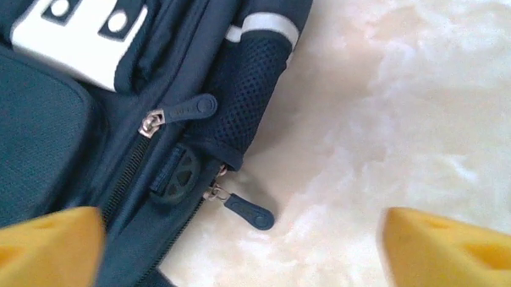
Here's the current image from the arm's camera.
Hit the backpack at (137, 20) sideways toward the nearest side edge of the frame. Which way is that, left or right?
left

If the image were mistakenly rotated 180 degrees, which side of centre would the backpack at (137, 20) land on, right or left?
right

